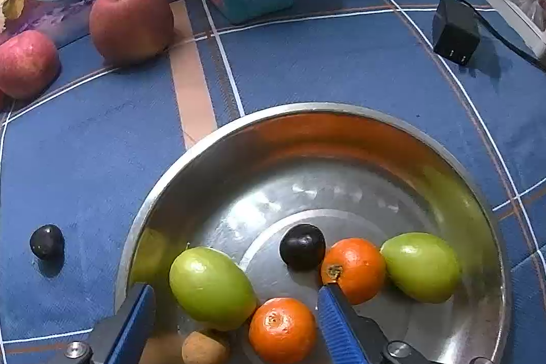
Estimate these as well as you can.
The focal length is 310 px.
If the arm carries something sideways from the black adapter to the small tan fruit @ column 205, row 350, which direction does it move across the picture, left or right? Format: JSON
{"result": "left"}

A puck slides from the black adapter horizontally toward the right border of the image. Will it go over the image's central vertical line? Format: JSON
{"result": "no"}

If a robot asked for the item further left, in the camera's view, chose wrongly, which did it take, the small tan fruit @ column 205, row 350 or the dark plum? Format: JSON
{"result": "the dark plum"}

To hold on to the part of the steel bowl @ column 465, row 317 with a single half-width crop, which side should I cut away, left or right? Format: JSON
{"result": "left"}

